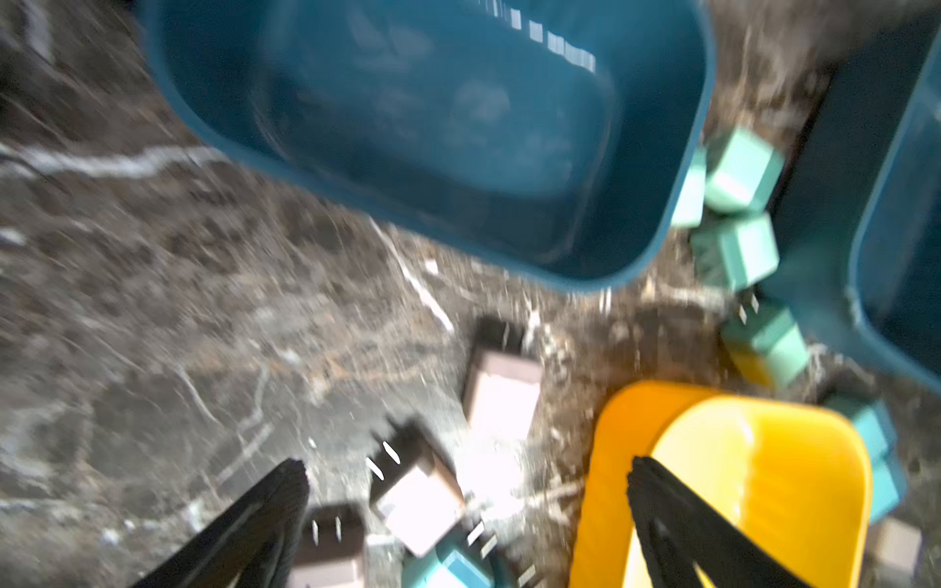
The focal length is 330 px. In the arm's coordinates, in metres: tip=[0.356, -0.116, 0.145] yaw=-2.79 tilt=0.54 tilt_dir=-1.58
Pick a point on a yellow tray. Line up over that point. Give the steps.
Yellow tray: pixel (772, 460)
Spot straight below the gripper: (426, 375)
Gap right in the picture ≈ 0.257 m
Gap up in the picture ≈ -0.069 m
Picture right, in the arm's axes = (cos(yaw), sin(yaw)) = (cos(-2.79), sin(-2.79)) = (-0.939, -0.344)
Picture up, in the arm's axes = (-sin(yaw), cos(yaw)) = (0.344, -0.939)
Move = gap right · picture right + gap up · picture up = 0.257 · (-0.939, -0.344) + (-0.069) · (0.344, -0.939) = (-0.265, -0.024) m
Target = tip + move = (0.356, -0.116) + (-0.265, -0.024) = (0.091, -0.140) m
Distance to move = √((-0.265)² + (-0.024)²) = 0.266 m
Lined up before moving (within 0.02 m)? 0.266 ≥ 0.02, so no
